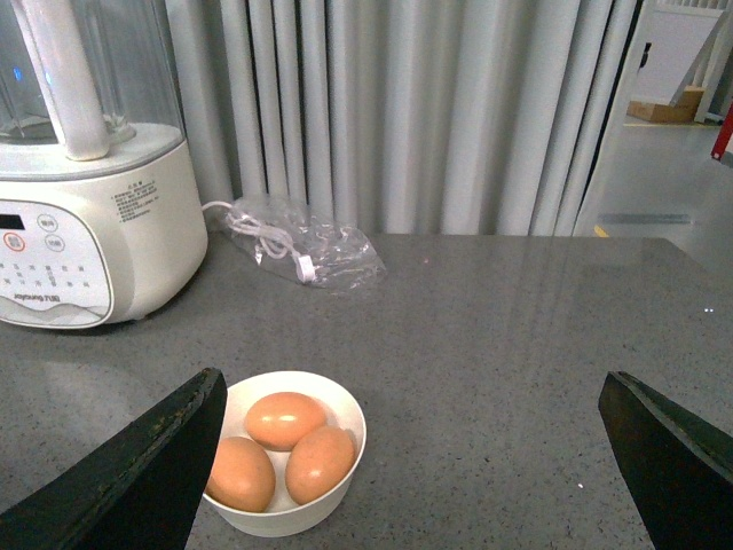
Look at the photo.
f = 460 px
Question: How much distance lies between the spot at x=75, y=375 and the spot at x=24, y=434, point to point (centimeters)?
Answer: In the real scene, the spot at x=75, y=375 and the spot at x=24, y=434 are separated by 6.9 cm, point to point.

Question: camera to the spot at x=24, y=434 distance pls
Measure in centimeters.
Answer: Along the camera's viewing axis, the spot at x=24, y=434 is 36.2 cm out.

Question: how far behind the spot at x=613, y=441, depth-wise, is the spot at x=530, y=432 (centimeters)?
Answer: Taking the spot at x=613, y=441 as the reference, the spot at x=530, y=432 is farther away by 27.2 cm.

Question: At what distance from the camera does the spot at x=488, y=342 appear (centimeters)?
Answer: The depth of the spot at x=488, y=342 is 47.1 cm.

Question: Find the depth of the spot at x=495, y=108. Measure in centimeters.
Answer: The camera sees the spot at x=495, y=108 at a depth of 60.8 cm.

Question: Depth of the spot at x=61, y=282 from the viewer (centimeters)?
Answer: The camera is separated from the spot at x=61, y=282 by 41.9 cm.

